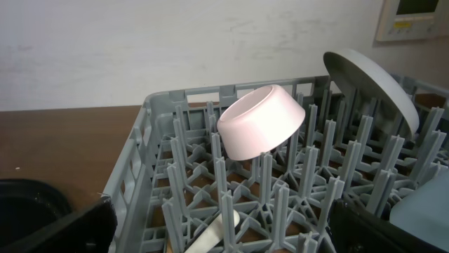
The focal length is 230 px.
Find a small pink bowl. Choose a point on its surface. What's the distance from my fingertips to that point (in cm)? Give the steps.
Where the fingertips would meet: pixel (222, 209), depth ≈ 9.5 cm
Small pink bowl: pixel (263, 122), depth ≈ 26.1 cm
Forward = object depth - fingertip depth = 26.1 - 9.5 = 16.6 cm
Right of the fingertips ≈ 4.7 cm
Down from the fingertips ≈ -3.8 cm
Distance = √(forward² + right² + down²) = √(16.6² + 4.7² + (-3.8)²) = 17.7 cm
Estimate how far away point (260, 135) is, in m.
0.26
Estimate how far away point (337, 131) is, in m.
0.41
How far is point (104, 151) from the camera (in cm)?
45.9
